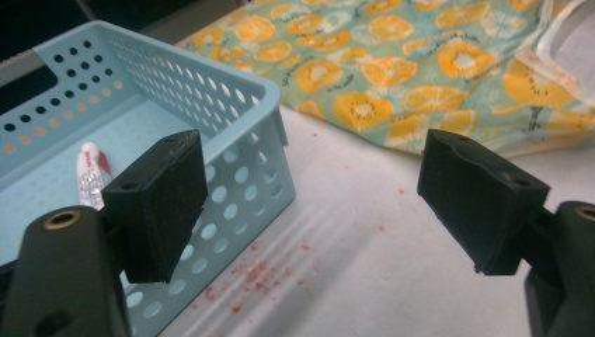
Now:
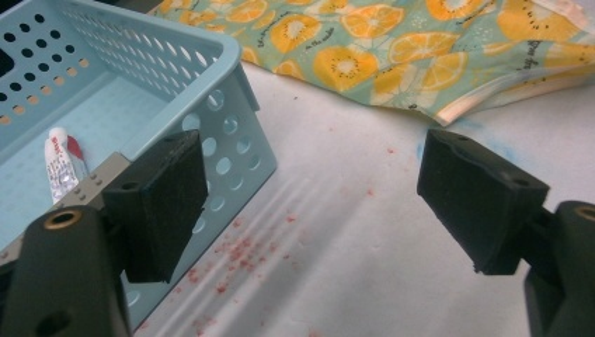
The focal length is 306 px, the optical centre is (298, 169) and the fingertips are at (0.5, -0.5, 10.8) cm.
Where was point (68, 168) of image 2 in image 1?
[98, 181]
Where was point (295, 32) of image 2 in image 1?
[318, 76]
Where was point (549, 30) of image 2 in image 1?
[548, 96]
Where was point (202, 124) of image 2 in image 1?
[240, 155]
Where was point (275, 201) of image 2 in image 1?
[292, 229]
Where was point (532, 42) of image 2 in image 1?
[535, 108]
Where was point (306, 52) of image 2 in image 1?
[327, 94]
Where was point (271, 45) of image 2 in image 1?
[295, 85]
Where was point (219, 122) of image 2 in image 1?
[253, 154]
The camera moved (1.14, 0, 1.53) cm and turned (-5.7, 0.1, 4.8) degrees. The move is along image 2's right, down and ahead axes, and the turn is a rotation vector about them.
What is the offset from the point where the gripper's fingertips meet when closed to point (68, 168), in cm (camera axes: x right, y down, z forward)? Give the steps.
Same point in image 1: (98, 181)
Lens distortion: small
Corrected for the turn = (98, 181) rotated by (5.7, -0.1, -4.8) degrees = (98, 167)
Disparity in x = 98 - 68 = 30 px
Pixels from centre = 98 - 298 = -200 px
Depth = (focal length * move right - pixels from centre * move ahead) / disparity = (306 * 1.14 - (-200) * 1.53) / 30 = (348.84 - (-306)) / 30 = 654.84 / 30 = 21.8 cm
Right of the camera ~ -16.6 cm
Down from the camera ~ 0.0 cm
From the fingertips = (right, down, depth) - fingertips = (-16.6, 0.0, 21.8) - (0.5, -0.5, 10.8) = (-17.1, 0.5, 11.0) cm
Between the fingers? no
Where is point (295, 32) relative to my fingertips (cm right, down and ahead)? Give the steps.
Same point in image 1: (318, 76)
Lens distortion: small
Corrected for the turn = (318, 76) rotated by (5.7, -0.1, -4.8) degrees = (309, 40)
Disparity in x = 309 - 295 = 14 px
Pixels from centre = 309 - 298 = 11 px
Depth = (focal length * move right - pixels from centre * move ahead) / disparity = (306 * 1.14 - 11 * 1.53) / 14 = (348.84 - 16.83) / 14 = 332.01 / 14 = 23.7 cm
Right of the camera = (x - centre x) * depth / focal length = (295 - 298) * 23.7 / 306 = -0.2 cm
Down from the camera = (y - centre y) * depth / focal length = (32 - 169) * 23.7 / 306 = -10.6 cm
From the fingertips = (right, down, depth) - fingertips = (-0.2, -10.6, 23.7) - (0.5, -0.5, 10.8) = (-0.7, -10.1, 12.9) cm
Between the fingers? no
